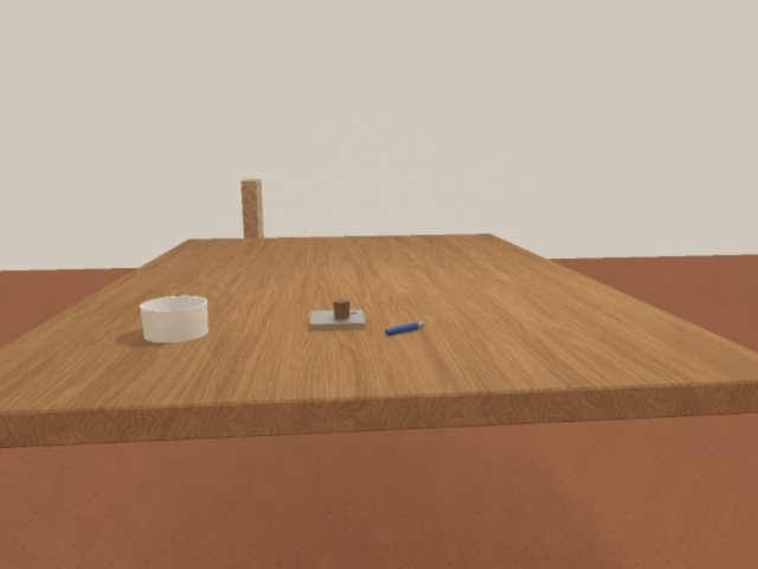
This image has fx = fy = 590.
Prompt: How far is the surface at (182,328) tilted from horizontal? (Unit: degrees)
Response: 88

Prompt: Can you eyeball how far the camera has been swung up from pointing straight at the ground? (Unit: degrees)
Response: 78

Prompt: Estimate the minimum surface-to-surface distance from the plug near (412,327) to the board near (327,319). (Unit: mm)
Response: 31

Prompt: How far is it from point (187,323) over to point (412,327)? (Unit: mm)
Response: 235

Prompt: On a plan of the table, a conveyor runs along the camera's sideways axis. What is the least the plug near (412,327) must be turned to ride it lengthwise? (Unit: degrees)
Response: 36

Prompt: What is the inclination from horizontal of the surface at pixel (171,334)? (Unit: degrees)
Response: 88

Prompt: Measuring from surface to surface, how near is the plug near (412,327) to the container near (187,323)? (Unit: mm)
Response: 192

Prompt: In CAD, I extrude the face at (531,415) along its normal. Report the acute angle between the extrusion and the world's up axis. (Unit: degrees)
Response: 90

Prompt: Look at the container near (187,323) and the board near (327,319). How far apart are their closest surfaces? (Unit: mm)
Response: 110

